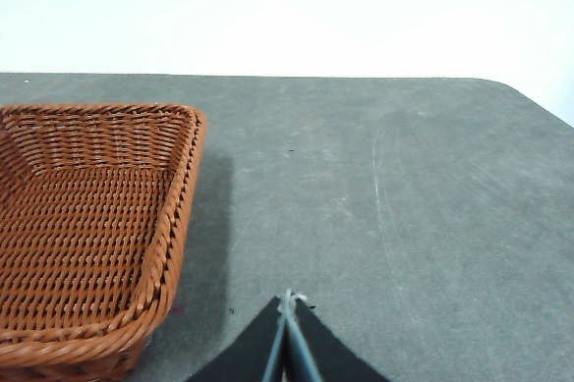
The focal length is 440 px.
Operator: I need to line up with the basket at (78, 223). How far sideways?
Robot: Left 16.6cm
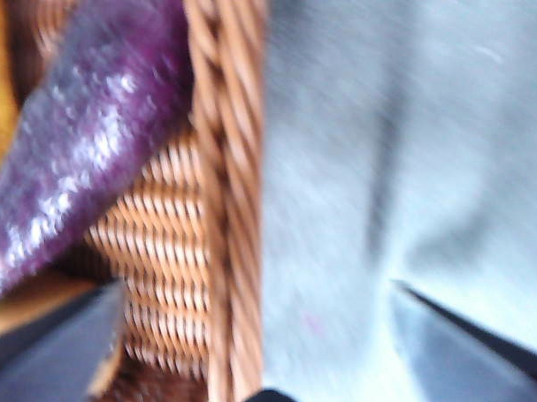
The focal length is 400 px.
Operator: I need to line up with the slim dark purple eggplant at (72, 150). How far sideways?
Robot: Left 6.0cm
